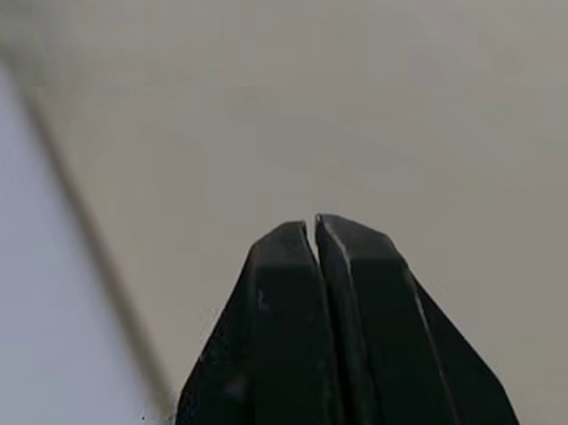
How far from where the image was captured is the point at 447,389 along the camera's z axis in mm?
66

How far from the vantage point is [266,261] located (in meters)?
0.080

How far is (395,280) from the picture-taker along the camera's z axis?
0.248ft

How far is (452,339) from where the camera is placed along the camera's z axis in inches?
2.83

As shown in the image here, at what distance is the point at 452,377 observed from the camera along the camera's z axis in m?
0.068

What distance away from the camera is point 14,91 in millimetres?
270

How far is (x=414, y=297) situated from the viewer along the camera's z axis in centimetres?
7.3

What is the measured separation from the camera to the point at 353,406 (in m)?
0.065
